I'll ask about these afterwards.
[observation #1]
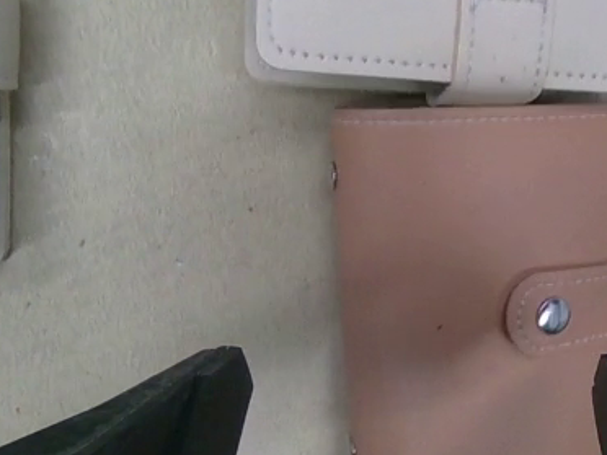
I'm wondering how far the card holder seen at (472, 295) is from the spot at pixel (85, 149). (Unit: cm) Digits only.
9.8
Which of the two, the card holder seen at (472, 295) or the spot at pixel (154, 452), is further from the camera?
card holder seen at (472, 295)
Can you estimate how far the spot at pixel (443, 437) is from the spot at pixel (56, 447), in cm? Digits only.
10.6
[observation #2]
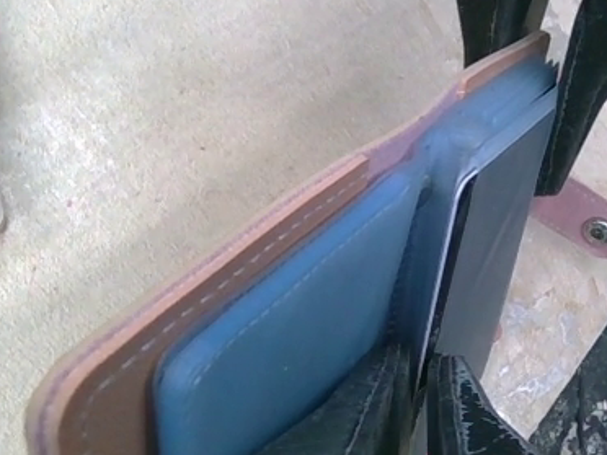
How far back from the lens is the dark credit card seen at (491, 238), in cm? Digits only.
15.1
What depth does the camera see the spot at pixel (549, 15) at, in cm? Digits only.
29.5
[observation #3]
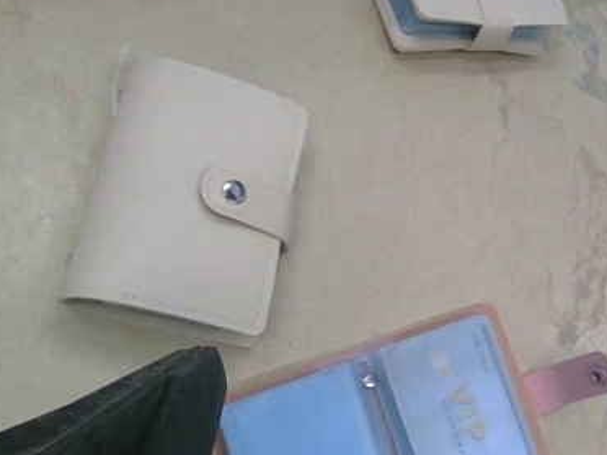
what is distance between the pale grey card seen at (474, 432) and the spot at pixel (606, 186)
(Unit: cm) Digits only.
18.5
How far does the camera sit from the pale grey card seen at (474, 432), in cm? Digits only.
30.8
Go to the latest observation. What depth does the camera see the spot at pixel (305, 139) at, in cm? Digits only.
34.5
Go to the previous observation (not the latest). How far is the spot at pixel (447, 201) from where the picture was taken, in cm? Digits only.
12.6
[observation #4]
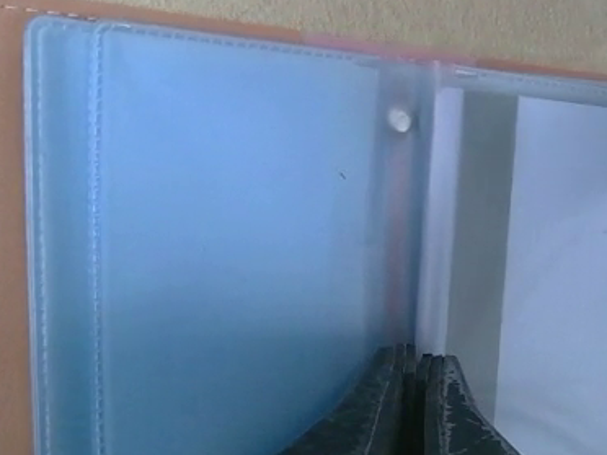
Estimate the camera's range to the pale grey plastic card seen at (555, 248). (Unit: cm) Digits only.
15.1
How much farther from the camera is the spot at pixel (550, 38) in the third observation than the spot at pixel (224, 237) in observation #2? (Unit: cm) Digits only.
21.4
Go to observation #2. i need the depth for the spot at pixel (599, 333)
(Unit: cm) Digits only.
23.7
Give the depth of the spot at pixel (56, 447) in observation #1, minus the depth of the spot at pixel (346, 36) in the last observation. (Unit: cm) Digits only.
-5.5
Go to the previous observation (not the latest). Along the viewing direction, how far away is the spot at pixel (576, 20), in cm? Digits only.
44.0
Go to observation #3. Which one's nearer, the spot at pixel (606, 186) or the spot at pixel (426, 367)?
spot at pixel (426, 367)
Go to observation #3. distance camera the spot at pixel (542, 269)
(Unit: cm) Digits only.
36.8
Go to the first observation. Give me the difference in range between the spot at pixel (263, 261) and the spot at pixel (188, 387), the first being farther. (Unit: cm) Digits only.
6.6
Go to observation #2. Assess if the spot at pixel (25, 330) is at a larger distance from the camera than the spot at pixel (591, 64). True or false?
true
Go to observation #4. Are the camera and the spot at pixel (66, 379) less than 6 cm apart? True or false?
false
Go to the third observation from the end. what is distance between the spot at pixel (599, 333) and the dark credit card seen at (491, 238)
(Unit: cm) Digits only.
11.3
